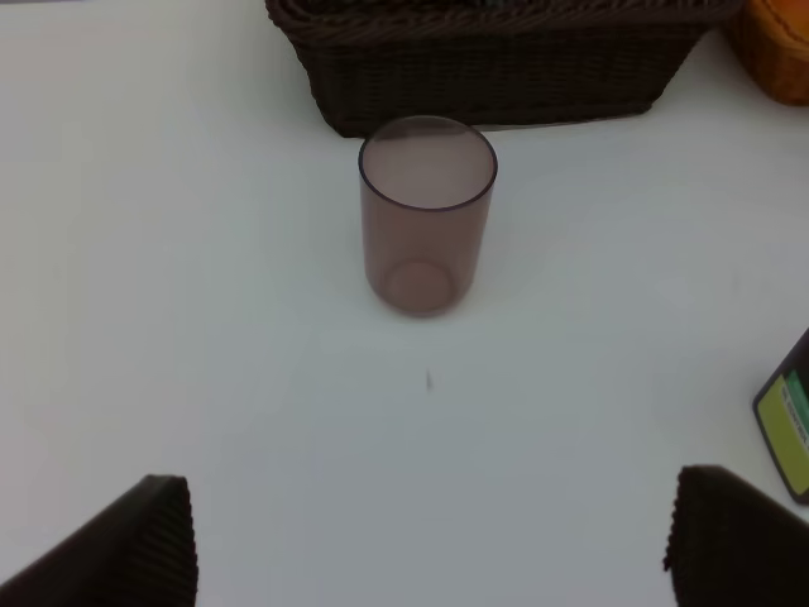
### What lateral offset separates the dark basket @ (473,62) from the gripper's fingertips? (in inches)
right 1.5

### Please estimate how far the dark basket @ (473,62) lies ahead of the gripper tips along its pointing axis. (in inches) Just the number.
15.5

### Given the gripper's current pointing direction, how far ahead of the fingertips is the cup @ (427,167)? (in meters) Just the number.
0.293

